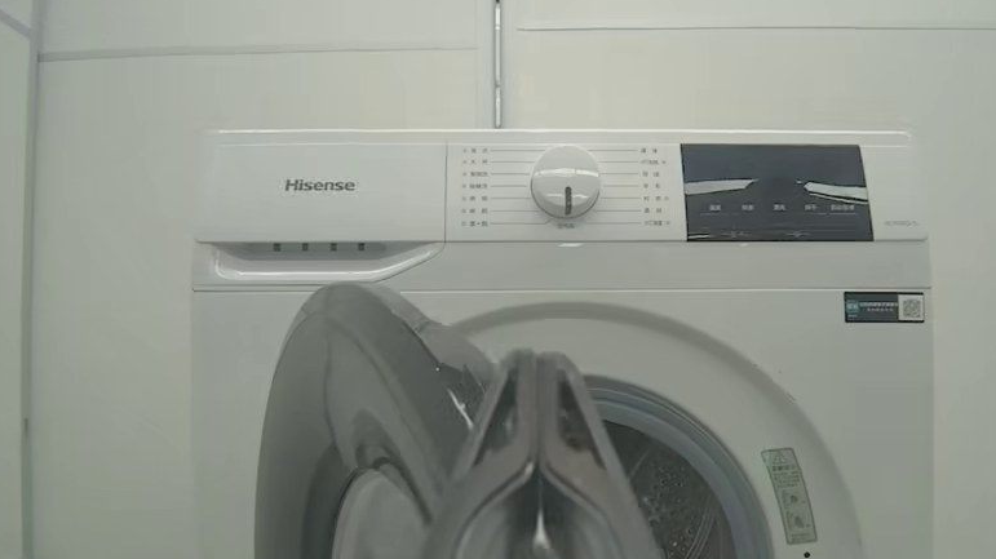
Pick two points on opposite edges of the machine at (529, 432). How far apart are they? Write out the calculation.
True size ≈ 52.5 cm
Edges: (193, 432), (930, 432)
Size in the image = 930 − 193 = 737 px
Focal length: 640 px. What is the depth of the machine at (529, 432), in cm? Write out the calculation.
Depth = focal length × true size / size in the image = 640 × 52.5 / 737 = 45.6 cm
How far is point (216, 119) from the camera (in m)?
1.013
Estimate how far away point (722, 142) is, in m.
0.469
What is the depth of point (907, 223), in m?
0.461
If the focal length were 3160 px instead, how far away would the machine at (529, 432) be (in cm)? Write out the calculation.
Depth = focal length × true size / size in the image = 3160 × 52.5 / 737 = 225.1 cm
